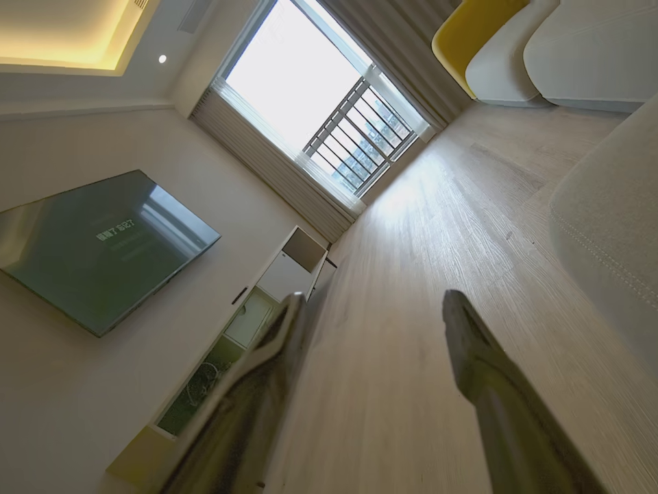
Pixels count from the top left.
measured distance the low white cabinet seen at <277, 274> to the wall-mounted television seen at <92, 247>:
95cm
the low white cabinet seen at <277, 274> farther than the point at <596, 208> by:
187cm
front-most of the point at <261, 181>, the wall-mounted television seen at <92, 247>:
the wall-mounted television seen at <92, 247>
